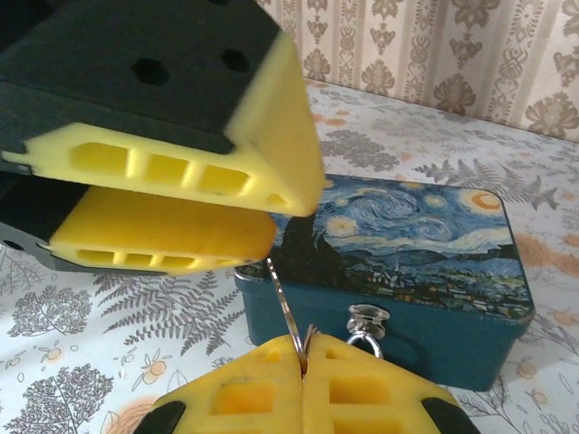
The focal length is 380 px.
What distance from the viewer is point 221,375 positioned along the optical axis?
73 millimetres

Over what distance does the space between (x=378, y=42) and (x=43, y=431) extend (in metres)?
0.667

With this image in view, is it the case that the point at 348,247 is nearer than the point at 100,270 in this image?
No

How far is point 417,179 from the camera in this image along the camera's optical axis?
17.58 inches

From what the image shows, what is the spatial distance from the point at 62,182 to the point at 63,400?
8.23 inches

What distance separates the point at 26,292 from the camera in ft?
1.078

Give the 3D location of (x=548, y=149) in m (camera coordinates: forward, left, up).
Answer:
(0.492, -0.345, 0.091)

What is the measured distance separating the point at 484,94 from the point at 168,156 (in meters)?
0.613

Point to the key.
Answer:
(286, 306)

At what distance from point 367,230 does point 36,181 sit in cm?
19.6

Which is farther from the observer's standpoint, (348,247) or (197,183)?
(348,247)

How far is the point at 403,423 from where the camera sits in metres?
0.058

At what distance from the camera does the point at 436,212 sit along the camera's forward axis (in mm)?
270

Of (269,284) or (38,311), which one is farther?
(38,311)

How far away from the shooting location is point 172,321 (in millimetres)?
296

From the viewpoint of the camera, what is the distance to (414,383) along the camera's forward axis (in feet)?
0.226

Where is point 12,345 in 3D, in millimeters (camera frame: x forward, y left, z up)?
(286, 208, -96)

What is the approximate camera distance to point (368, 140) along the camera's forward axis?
1.749 ft
